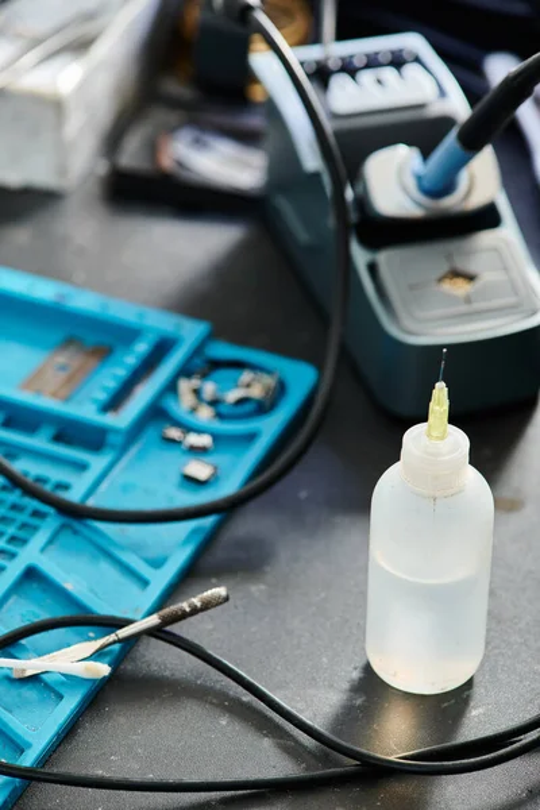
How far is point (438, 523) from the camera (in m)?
0.638
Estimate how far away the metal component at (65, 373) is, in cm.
78.8
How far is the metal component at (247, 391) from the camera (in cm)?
77.1
